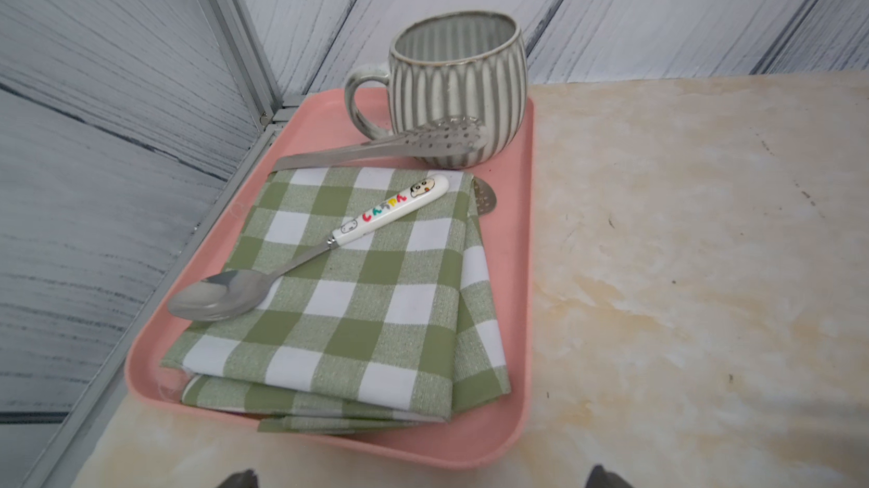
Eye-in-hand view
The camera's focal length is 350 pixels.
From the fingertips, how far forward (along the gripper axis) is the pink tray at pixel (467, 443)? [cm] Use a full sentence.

Along where the gripper points, the separation between its tips and the pink tray is 4.8 centimeters.

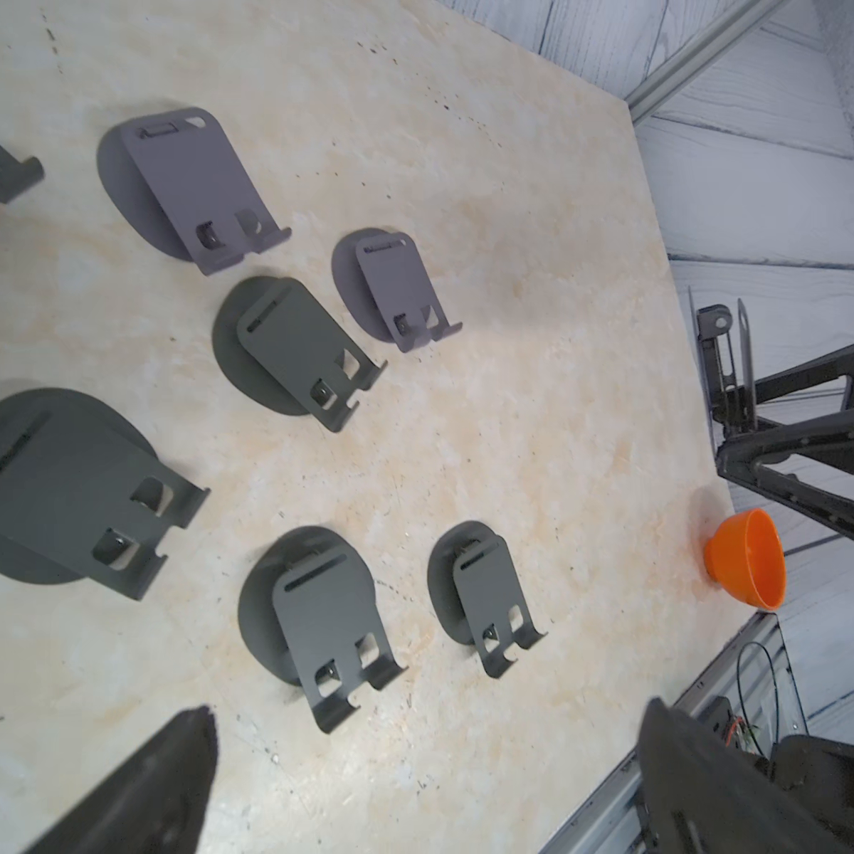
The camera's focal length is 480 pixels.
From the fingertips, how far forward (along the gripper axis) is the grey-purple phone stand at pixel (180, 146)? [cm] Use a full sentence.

Along where the gripper points, the separation between its tips and the grey-purple phone stand at pixel (180, 146) is 24.5 centimeters.

